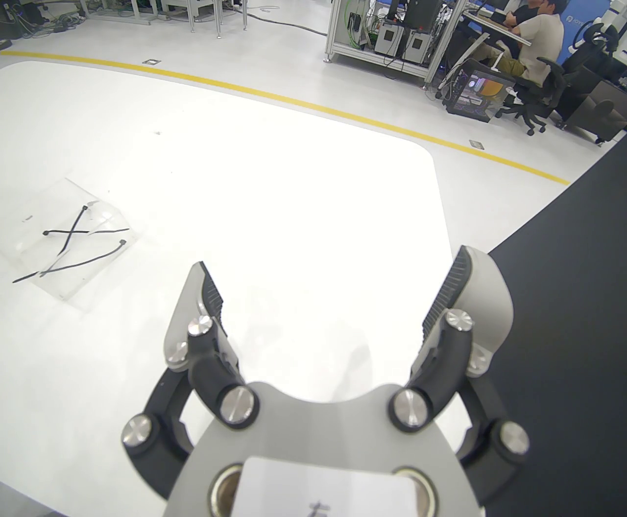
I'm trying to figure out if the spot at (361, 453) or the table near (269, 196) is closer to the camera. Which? From the camera's viewpoint, the closer of the spot at (361, 453) and the table near (269, 196) is the spot at (361, 453).
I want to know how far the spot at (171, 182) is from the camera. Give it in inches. The distance between the lens and the spot at (171, 182) is 12.1 in.
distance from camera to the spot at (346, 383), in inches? The spot at (346, 383) lies at roughly 7.9 in from the camera.
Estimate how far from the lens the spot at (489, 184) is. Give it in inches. From where the picture was taken, the spot at (489, 184) is about 69.4 in away.
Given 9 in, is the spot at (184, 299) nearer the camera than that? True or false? true
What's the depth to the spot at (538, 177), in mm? The spot at (538, 177) is at a depth of 1975 mm.
